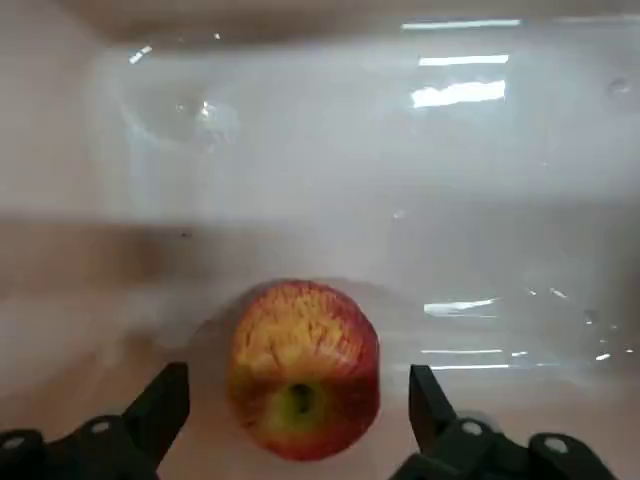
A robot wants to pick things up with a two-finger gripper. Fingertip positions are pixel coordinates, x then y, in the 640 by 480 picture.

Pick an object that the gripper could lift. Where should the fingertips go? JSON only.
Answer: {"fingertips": [[211, 344], [401, 367]]}

